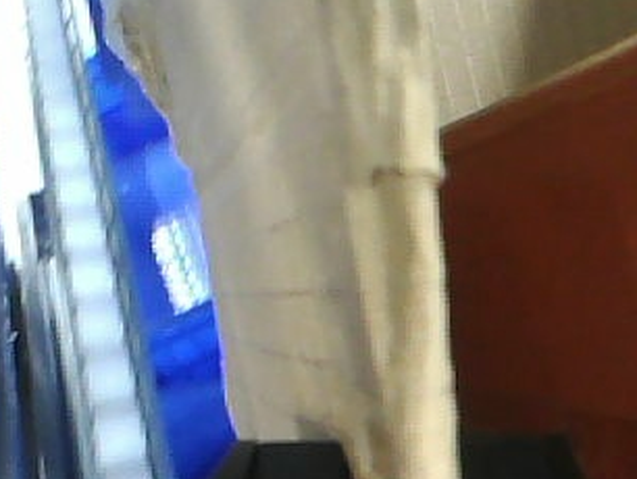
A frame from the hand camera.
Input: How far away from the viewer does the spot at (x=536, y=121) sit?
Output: Around 6.1 inches
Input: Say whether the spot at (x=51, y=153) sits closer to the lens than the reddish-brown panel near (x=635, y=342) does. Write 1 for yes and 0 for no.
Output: 0
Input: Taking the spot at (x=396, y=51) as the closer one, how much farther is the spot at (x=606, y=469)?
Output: Around 3.5 inches
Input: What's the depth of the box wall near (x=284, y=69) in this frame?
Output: Around 4.3 inches
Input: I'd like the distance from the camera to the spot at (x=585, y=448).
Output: Around 6.8 inches
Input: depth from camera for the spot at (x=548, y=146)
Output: Around 6.0 inches
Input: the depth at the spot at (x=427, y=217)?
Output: Around 3.2 inches
